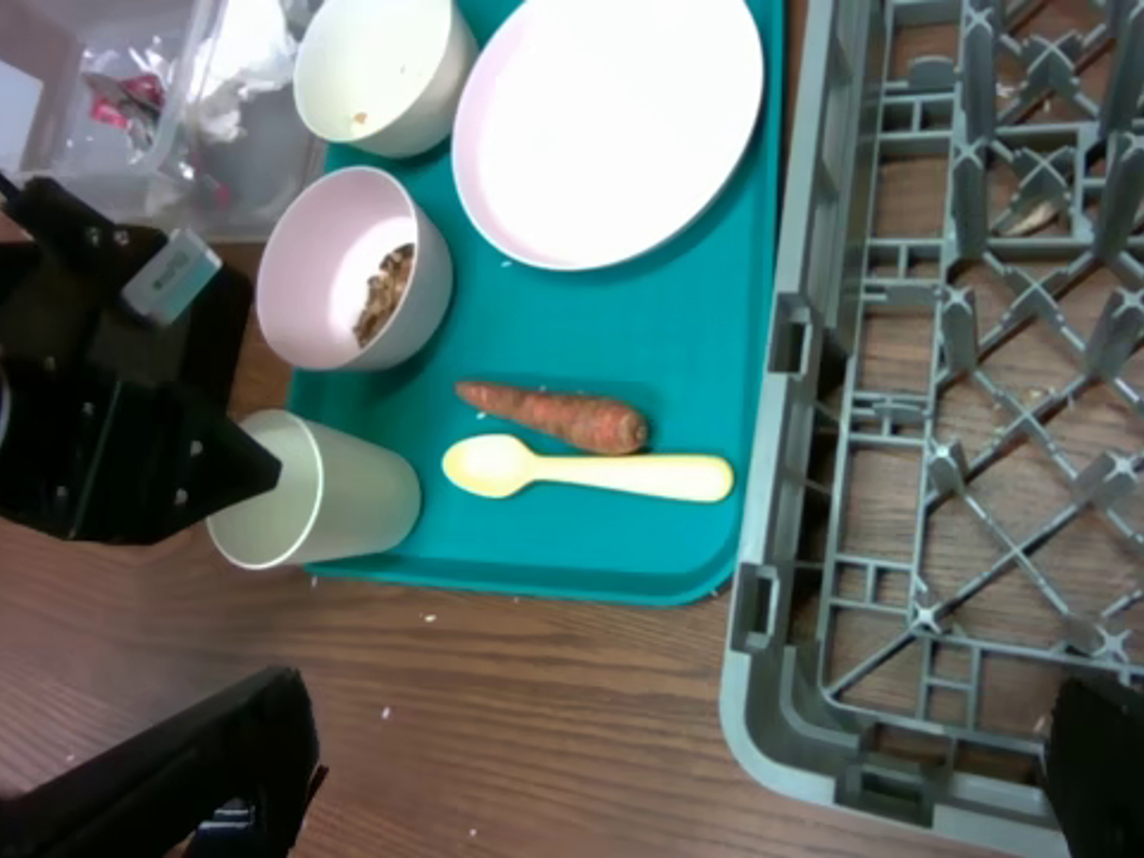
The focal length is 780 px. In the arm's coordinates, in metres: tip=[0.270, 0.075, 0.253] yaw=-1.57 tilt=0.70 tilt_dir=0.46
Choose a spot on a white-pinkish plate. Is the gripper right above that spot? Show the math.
White-pinkish plate: pixel (608, 108)
Going straight down, the gripper lands at: (889, 615)
Error right in the image ≈ -0.142 m
Error up in the image ≈ 0.274 m
Image right, in the arm's axes = (cos(yaw), sin(yaw)) = (cos(-1.57), sin(-1.57)) = (0.001, -1.000)
Image up, in the arm's axes = (-sin(yaw), cos(yaw)) = (1.000, 0.001)
Move = error right · image right + error up · image up = -0.142 · (0.001, -1.000) + 0.274 · (1.000, 0.001) = (0.274, 0.142) m
New position = tip + move = (0.270, 0.075) + (0.274, 0.142) = (0.544, 0.217) m
Length of the move = √(0.274² + 0.142²) = 0.309 m
Lined up (within 0.02 m)? 0.309 ≥ 0.02, so no
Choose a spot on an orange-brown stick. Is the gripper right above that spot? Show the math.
Orange-brown stick: pixel (587, 420)
Going straight down, the gripper lands at: (889, 615)
Error right in the image ≈ -0.138 m
Error up in the image ≈ 0.090 m
Image right, in the arm's axes = (cos(yaw), sin(yaw)) = (cos(-1.57), sin(-1.57)) = (0.001, -1.000)
Image up, in the arm's axes = (-sin(yaw), cos(yaw)) = (1.000, 0.001)
Move = error right · image right + error up · image up = -0.138 · (0.001, -1.000) + 0.090 · (1.000, 0.001) = (0.090, 0.138) m
New position = tip + move = (0.270, 0.075) + (0.090, 0.138) = (0.360, 0.213) m
Length of the move = √(0.090² + 0.138²) = 0.165 m
Lined up (within 0.02 m)? 0.165 ≥ 0.02, so no
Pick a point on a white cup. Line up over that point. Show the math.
White cup: pixel (339, 511)
Going straight down, the gripper lands at: (889, 615)
Error right in the image ≈ -0.249 m
Error up in the image ≈ 0.045 m
Image right, in the arm's axes = (cos(yaw), sin(yaw)) = (cos(-1.57), sin(-1.57)) = (0.001, -1.000)
Image up, in the arm's axes = (-sin(yaw), cos(yaw)) = (1.000, 0.001)
Move = error right · image right + error up · image up = -0.249 · (0.001, -1.000) + 0.045 · (1.000, 0.001) = (0.045, 0.249) m
New position = tip + move = (0.270, 0.075) + (0.045, 0.249) = (0.315, 0.324) m
Length of the move = √(0.045² + 0.249²) = 0.253 m
Lined up already (within 0.02 m)? 0.253 ≥ 0.02, so no
